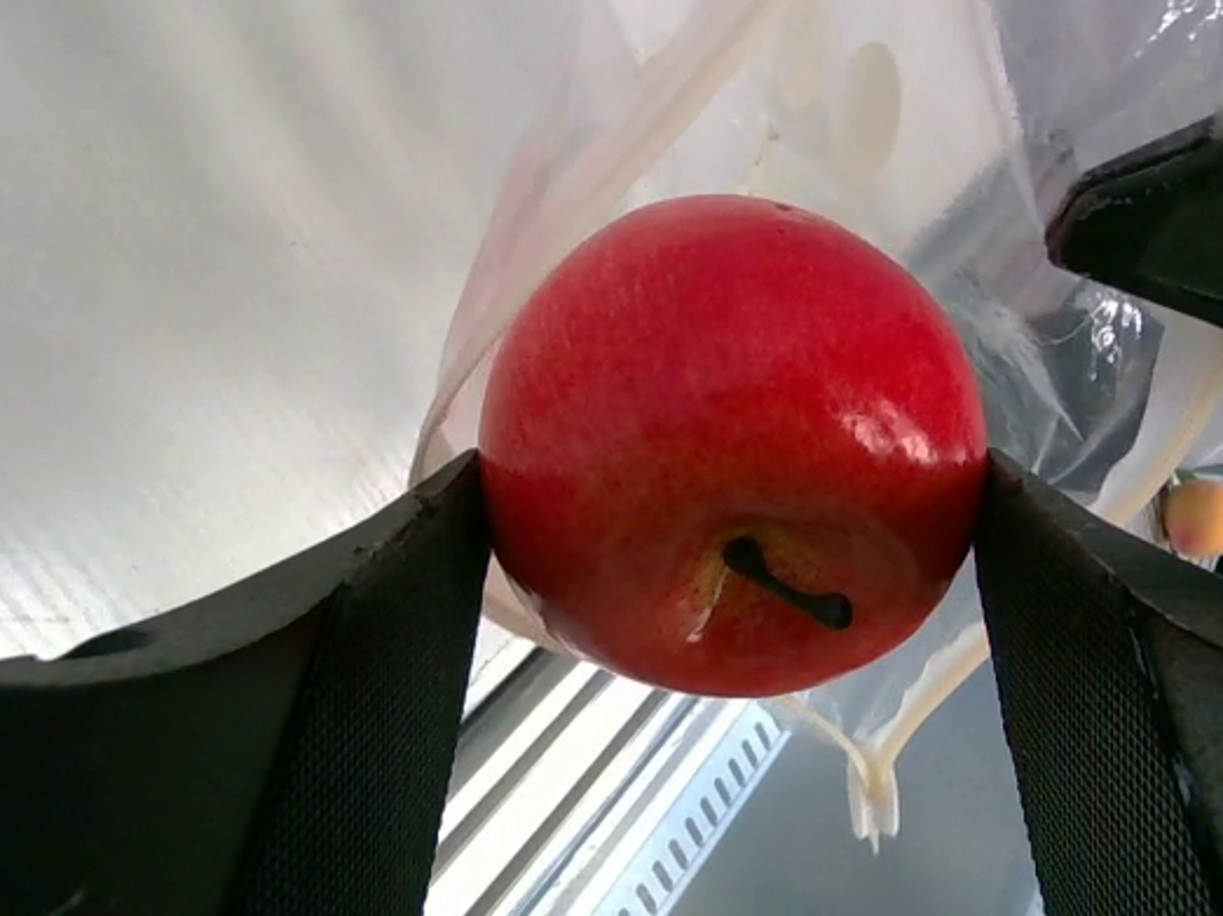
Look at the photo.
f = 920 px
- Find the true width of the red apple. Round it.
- 0.08 meters.
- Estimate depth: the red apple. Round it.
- 0.12 meters.
